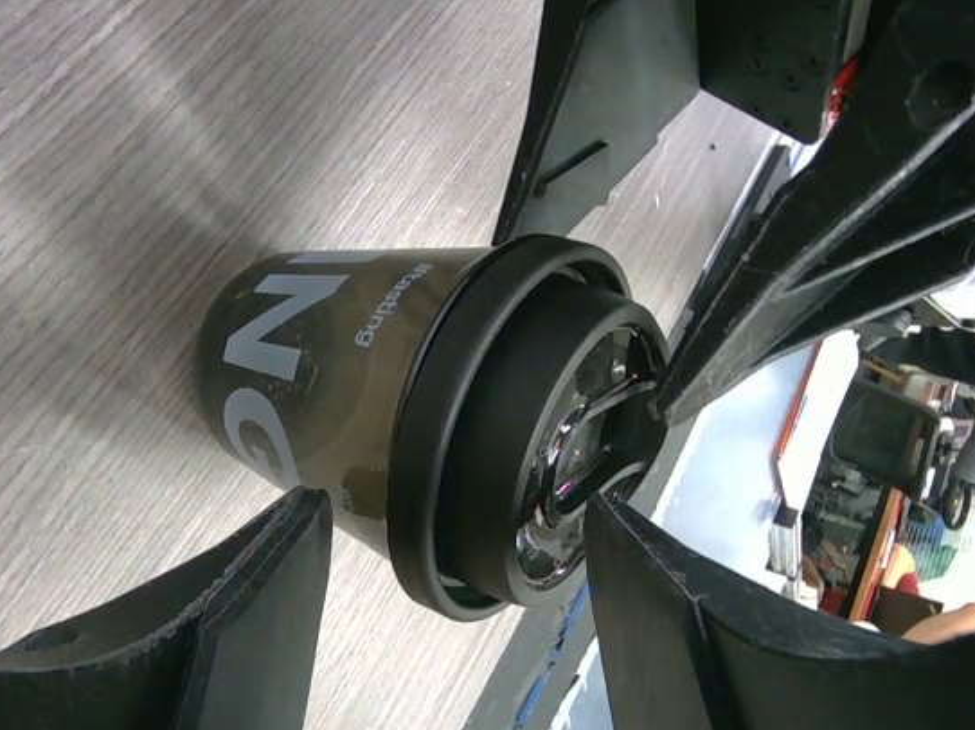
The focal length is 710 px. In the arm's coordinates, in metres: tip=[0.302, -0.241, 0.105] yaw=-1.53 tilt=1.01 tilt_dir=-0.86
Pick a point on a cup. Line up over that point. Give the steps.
Cup: pixel (351, 387)
Spot straight below the gripper: (455, 503)
Offset right in the picture ≈ -0.012 m
Offset up in the picture ≈ 0.025 m
Picture right, in the arm's axes = (cos(yaw), sin(yaw)) = (cos(-1.53), sin(-1.53)) = (0.041, -0.999)
Picture up, in the arm's axes = (-sin(yaw), cos(yaw)) = (0.999, 0.041)
Move = offset right * picture right + offset up * picture up = -0.012 * (0.041, -0.999) + 0.025 * (0.999, 0.041) = (0.024, 0.013) m
Goal = tip + move = (0.302, -0.241) + (0.024, 0.013) = (0.326, -0.228) m
Length of the move = sqrt(0.024^2 + 0.013^2) = 0.027 m
Lined up already (within 0.02 m)? 0.027 >= 0.02, so no
